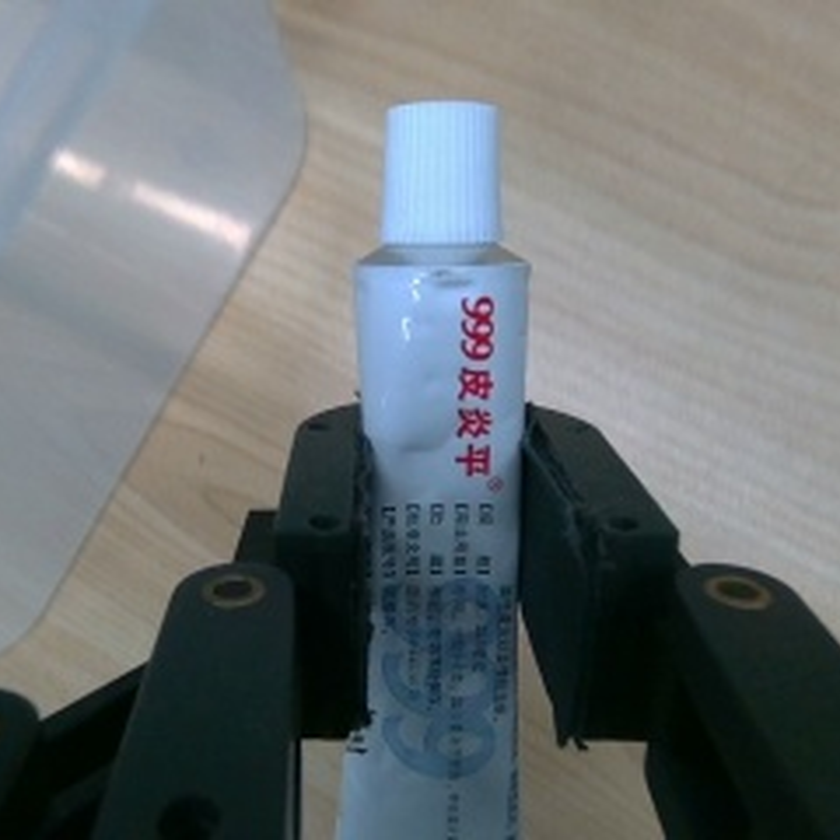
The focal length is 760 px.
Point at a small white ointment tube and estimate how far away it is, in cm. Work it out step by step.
Location: (442, 285)
Edges: (376, 470), (519, 472)
Size in the image = sqrt((519 - 376)**2 + (472 - 470)**2) = 143 px
True size ~ 1.7 cm
Depth = focal length * true size / size in the image = 760 * 1.7 / 143 = 9.0 cm
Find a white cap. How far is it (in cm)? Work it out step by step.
Location: (442, 197)
Edges: (441, 103), (441, 243)
Size in the image = 243 - 103 = 140 px
True size ~ 1.6 cm
Depth = focal length * true size / size in the image = 760 * 1.6 / 140 = 8.7 cm
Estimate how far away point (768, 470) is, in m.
0.174
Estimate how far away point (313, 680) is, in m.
0.079
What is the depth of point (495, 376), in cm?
8.7
